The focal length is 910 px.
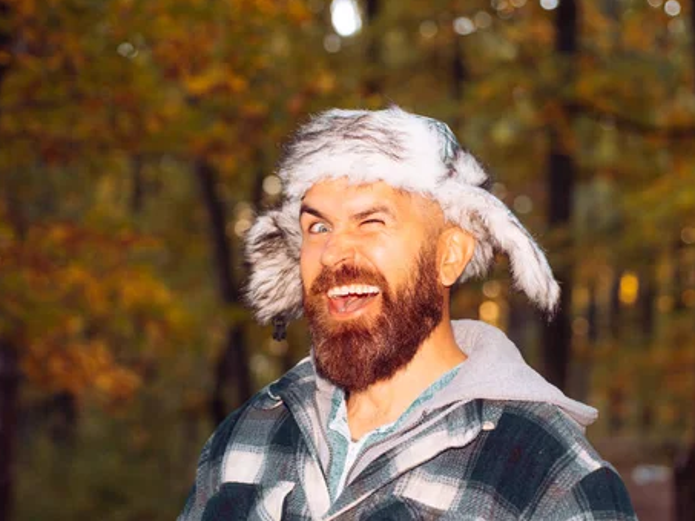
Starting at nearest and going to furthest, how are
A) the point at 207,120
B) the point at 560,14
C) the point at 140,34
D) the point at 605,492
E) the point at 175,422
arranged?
the point at 605,492
the point at 140,34
the point at 207,120
the point at 560,14
the point at 175,422

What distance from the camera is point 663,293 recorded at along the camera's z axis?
77.6 ft

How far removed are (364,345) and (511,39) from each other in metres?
12.3

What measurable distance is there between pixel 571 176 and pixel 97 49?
7658 millimetres

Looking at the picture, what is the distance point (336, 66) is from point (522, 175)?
4.25 metres

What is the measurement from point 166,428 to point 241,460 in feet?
64.1

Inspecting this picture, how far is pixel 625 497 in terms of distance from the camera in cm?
194

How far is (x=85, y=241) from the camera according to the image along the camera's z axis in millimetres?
7088

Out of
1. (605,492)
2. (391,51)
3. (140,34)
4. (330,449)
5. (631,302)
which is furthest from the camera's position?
(631,302)

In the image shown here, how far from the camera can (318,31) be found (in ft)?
38.5

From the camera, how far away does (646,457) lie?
18605 mm

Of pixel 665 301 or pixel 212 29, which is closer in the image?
pixel 212 29

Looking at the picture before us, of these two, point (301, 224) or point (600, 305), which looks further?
point (600, 305)

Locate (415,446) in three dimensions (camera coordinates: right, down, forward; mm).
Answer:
(154, 424, 2077)

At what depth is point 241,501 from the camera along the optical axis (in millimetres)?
2306

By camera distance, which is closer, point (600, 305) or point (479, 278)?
point (479, 278)

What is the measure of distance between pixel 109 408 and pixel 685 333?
12.1m

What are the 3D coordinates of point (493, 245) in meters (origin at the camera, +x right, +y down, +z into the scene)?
(0.39, -0.04, 2.42)

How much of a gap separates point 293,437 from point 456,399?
50 cm

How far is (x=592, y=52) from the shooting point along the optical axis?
36.0 ft

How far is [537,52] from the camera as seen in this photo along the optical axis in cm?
1034

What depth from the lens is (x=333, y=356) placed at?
7.52 ft

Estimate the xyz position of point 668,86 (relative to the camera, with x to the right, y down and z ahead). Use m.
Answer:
(3.62, -1.97, 10.26)
